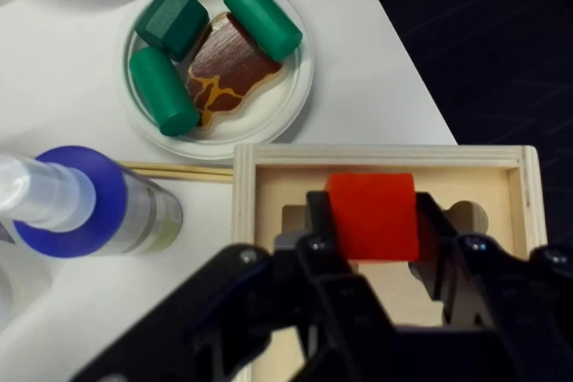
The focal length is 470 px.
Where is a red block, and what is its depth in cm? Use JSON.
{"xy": [370, 197], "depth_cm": 15.8}
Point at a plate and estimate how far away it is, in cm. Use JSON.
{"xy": [266, 116], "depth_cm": 35.4}
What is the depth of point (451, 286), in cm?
12.8
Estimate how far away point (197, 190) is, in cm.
34.9
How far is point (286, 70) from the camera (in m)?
0.360
